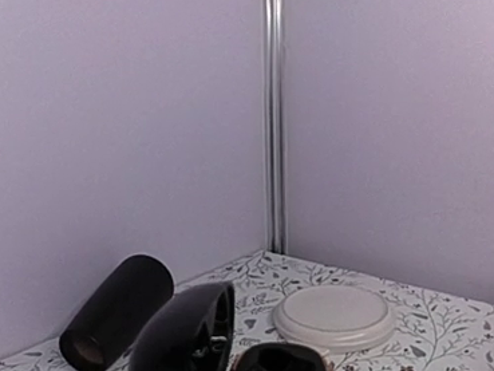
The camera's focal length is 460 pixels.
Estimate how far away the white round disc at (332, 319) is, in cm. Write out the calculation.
Physical size ~ 17.5 cm
Edges: (273, 319), (394, 319)
Apparent size = 394 - 273 = 121 px
Depth = focal length * physical size / apparent size = 460 * 17.5 / 121 = 66.5 cm
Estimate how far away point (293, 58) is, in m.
0.89
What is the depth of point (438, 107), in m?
0.74
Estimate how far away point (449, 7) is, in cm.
67.0
